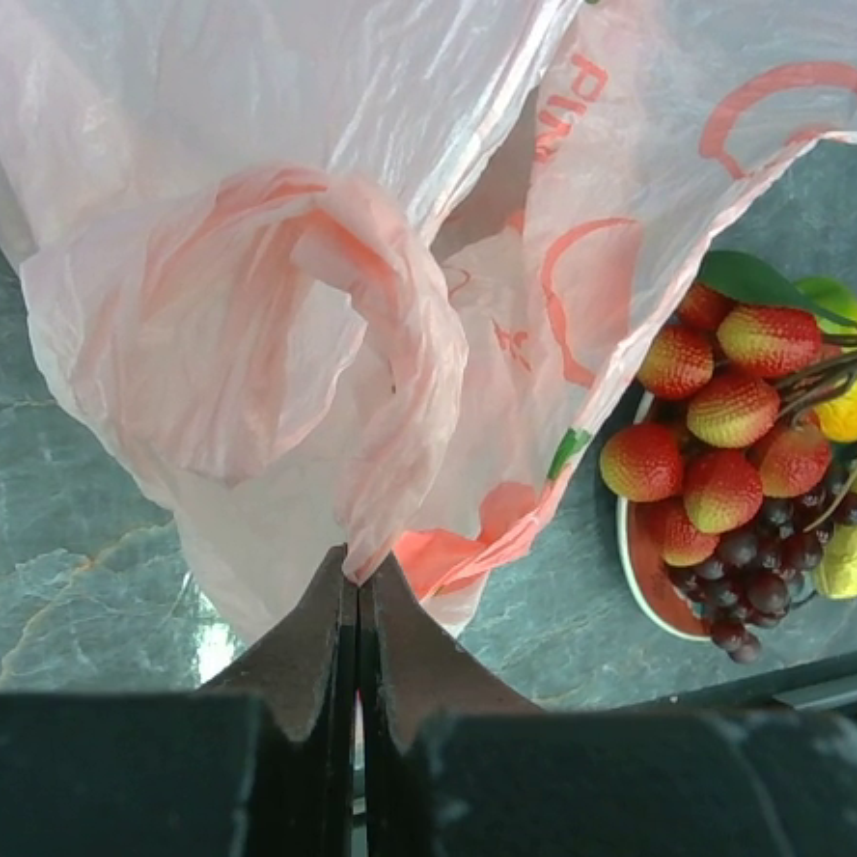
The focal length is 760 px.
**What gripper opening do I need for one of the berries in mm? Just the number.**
38

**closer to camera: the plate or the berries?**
berries

